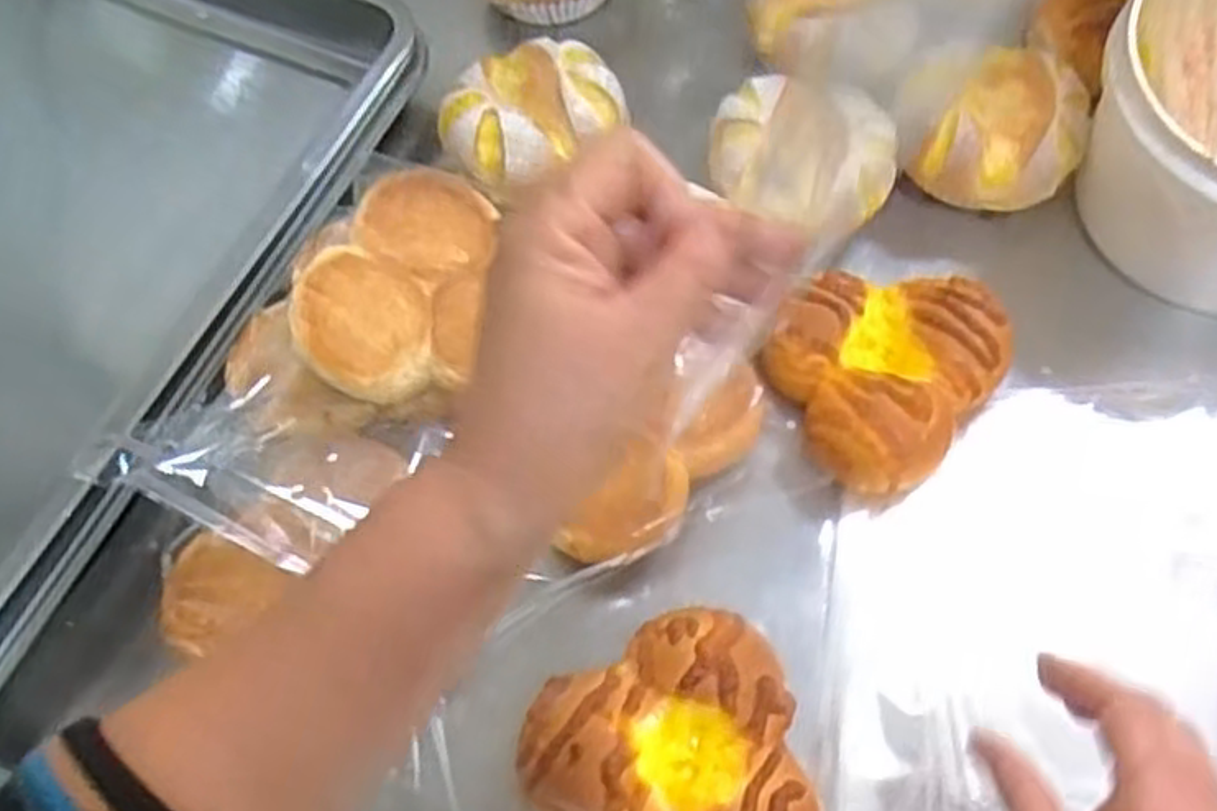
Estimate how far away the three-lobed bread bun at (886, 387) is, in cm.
60.8
